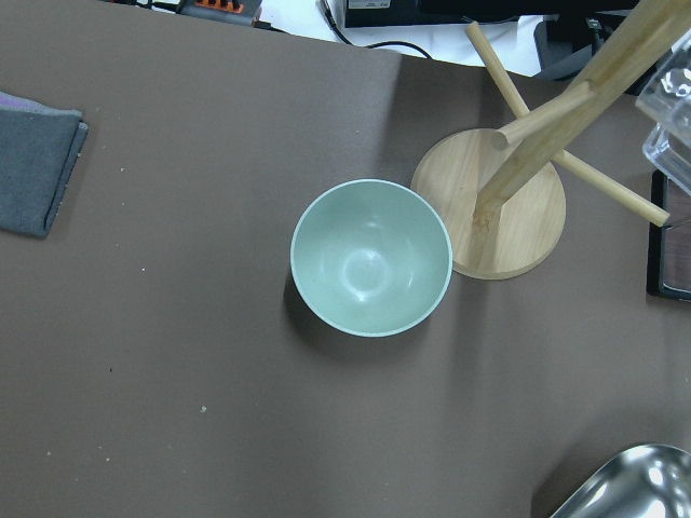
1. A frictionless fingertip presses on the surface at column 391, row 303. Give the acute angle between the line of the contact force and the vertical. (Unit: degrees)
41
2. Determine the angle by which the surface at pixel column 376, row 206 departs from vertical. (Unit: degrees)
36
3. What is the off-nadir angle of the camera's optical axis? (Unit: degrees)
13
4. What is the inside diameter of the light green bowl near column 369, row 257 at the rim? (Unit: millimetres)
125
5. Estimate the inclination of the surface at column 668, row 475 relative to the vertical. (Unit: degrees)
76
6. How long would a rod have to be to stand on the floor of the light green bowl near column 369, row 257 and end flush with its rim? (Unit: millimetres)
45
